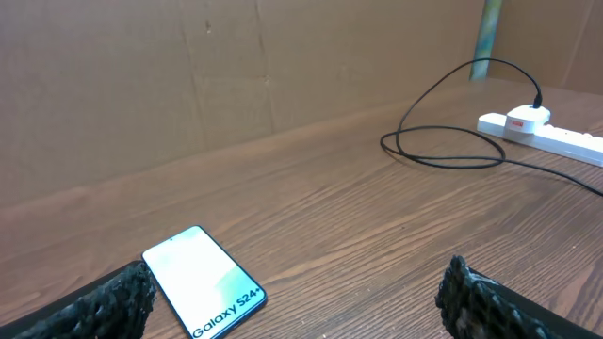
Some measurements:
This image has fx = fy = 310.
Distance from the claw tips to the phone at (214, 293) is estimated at 22.6 cm.
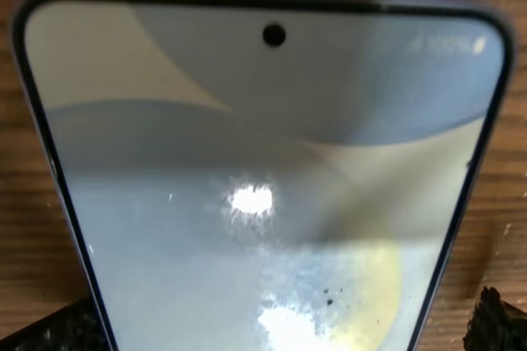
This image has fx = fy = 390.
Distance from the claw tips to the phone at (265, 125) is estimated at 5.2 cm.
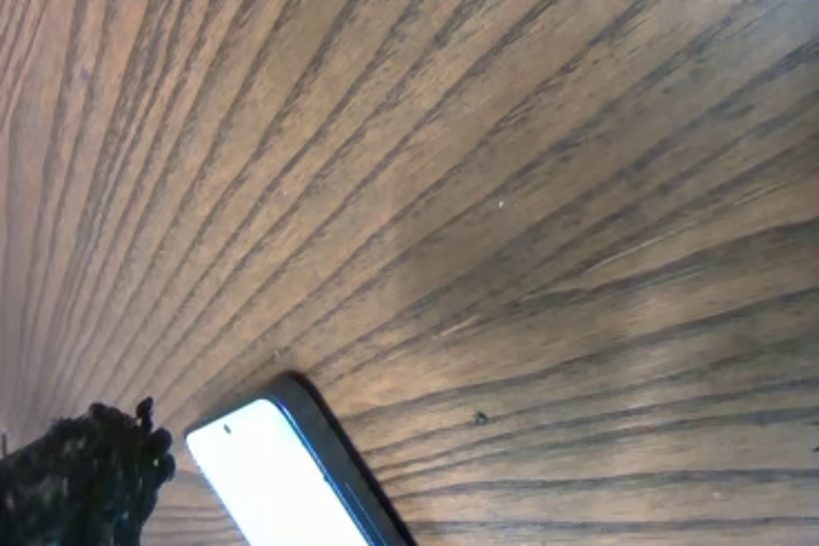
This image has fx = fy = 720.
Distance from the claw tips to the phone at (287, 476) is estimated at 10.9 cm.
